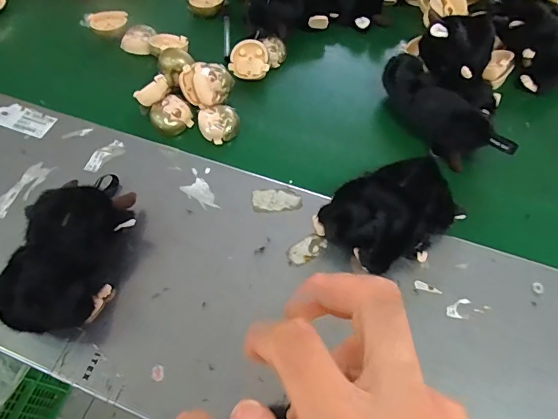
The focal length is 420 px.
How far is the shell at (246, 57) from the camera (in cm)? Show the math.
Edges: (227, 65), (270, 65)
Real span ≈ 5.3 cm
Apparent span = 270 - 227 = 43 px
Depth = focal length × real span / apparent span = 420 × 5.3 / 43 = 51.8 cm
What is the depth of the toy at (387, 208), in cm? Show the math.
Edges: (318, 235), (443, 175)
Real span ≈ 12.4 cm
Apparent span = √((443 - 318)² + (235 - 175)²) = 139 px
Depth = focal length × real span / apparent span = 420 × 12.4 / 139 = 37.5 cm
